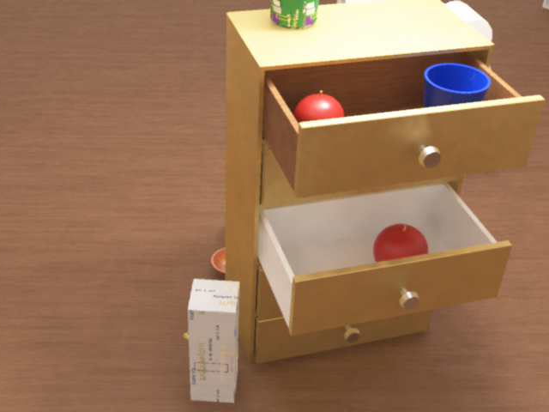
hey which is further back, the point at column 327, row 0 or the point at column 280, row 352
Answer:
The point at column 327, row 0.
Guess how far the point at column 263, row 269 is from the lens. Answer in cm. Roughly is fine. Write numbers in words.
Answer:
One hundred eighteen centimetres.
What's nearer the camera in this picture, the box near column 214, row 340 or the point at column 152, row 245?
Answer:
The box near column 214, row 340.
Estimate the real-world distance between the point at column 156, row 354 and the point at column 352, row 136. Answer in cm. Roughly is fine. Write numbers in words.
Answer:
Sixty-two centimetres.
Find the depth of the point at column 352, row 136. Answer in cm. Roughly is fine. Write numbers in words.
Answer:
Ninety-one centimetres.
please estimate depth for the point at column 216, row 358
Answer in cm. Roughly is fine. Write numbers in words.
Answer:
One hundred nineteen centimetres.
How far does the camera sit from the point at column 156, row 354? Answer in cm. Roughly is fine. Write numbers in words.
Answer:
One hundred thirty-three centimetres.
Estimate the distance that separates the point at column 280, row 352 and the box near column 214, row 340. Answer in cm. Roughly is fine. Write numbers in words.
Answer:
Nineteen centimetres.
